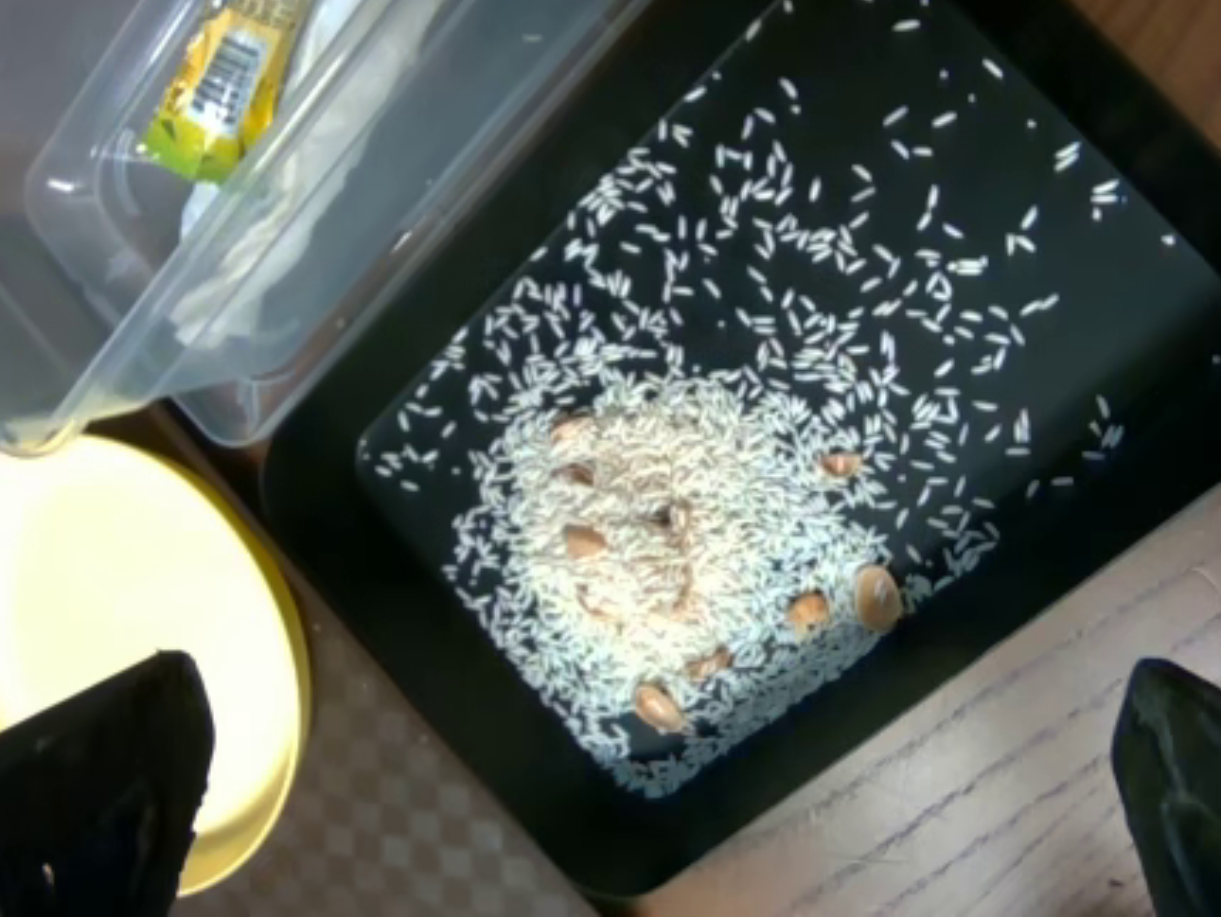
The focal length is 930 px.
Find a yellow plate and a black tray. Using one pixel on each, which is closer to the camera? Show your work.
Yellow plate: pixel (95, 563), depth ≈ 36.5 cm
Black tray: pixel (623, 841), depth ≈ 31.2 cm
Comparison: 31.2 < 36.5
Closer to the camera: black tray
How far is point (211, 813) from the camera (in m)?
0.367
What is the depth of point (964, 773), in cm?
28.6
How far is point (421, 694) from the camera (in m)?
0.320
